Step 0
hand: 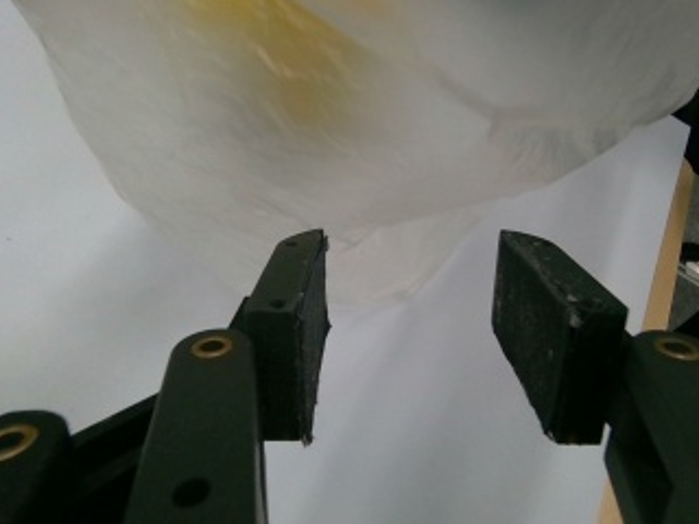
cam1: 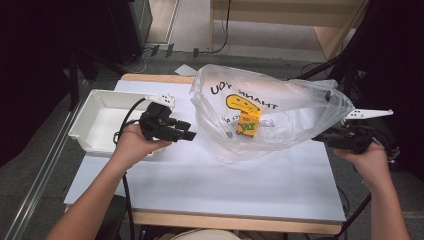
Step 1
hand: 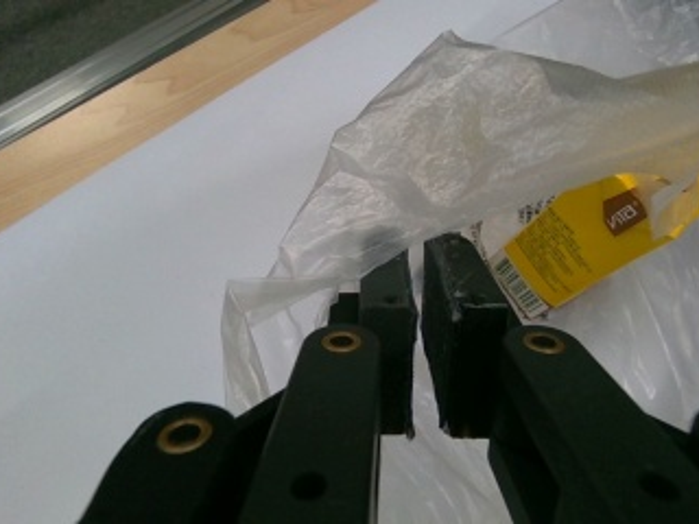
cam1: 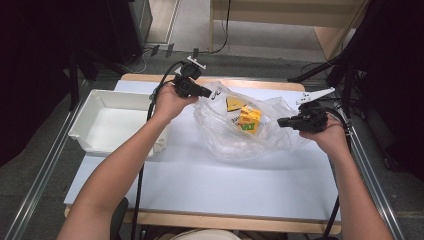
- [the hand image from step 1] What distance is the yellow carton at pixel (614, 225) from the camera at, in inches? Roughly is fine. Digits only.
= 7
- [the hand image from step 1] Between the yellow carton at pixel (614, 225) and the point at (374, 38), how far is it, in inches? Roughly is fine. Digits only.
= 9
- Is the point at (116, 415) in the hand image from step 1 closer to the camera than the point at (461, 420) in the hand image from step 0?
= yes
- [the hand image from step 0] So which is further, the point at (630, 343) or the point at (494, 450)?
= point at (494, 450)
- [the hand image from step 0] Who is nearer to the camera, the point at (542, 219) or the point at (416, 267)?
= point at (416, 267)
